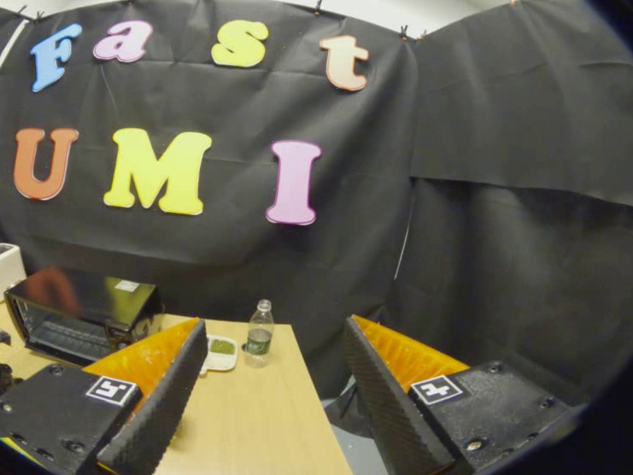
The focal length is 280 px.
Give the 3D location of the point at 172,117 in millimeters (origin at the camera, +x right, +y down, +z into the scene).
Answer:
(-463, -451, 734)

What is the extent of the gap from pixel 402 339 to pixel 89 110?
1.10m

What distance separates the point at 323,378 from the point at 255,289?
642 mm

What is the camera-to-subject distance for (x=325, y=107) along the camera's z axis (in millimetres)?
879

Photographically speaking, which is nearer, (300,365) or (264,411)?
(264,411)

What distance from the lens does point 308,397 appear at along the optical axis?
54.1 cm

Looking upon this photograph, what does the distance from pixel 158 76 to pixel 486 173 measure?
3.676 feet

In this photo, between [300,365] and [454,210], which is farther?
[454,210]

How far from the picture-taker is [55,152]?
1.961 ft

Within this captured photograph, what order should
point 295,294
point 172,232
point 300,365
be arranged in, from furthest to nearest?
1. point 295,294
2. point 172,232
3. point 300,365

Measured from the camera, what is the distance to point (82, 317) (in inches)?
14.53

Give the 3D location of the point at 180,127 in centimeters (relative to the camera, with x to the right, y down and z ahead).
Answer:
(-43.6, -41.0, 75.2)

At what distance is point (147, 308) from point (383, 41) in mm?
1388

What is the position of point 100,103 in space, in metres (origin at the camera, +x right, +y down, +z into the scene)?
(-0.733, -0.525, 0.619)

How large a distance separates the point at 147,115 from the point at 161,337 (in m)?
0.92

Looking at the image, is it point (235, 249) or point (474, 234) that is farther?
point (235, 249)

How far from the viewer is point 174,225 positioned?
2.669ft

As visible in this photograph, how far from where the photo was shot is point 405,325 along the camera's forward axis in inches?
37.57

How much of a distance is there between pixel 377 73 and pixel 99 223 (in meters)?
1.23

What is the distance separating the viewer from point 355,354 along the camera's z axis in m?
0.13

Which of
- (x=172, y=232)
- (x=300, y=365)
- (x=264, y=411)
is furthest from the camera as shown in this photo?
(x=172, y=232)

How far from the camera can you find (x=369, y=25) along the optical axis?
2.750 ft

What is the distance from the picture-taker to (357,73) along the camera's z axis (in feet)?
2.88
